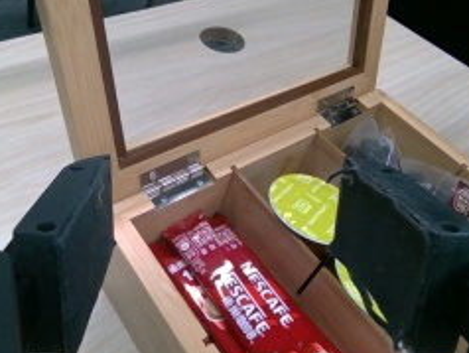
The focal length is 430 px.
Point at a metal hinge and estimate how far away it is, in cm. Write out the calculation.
Location: (180, 176)
Edge pixels: (167, 162), (183, 196)
Size in pixels = √((183 − 167)² + (196 − 162)²) = 38 px
Actual size ≈ 2.0 cm
Depth = focal length × actual size / size in pixels = 430 × 2.0 / 38 = 22.6 cm
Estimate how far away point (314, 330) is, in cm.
21.3
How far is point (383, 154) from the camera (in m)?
0.270
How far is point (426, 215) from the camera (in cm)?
7.6
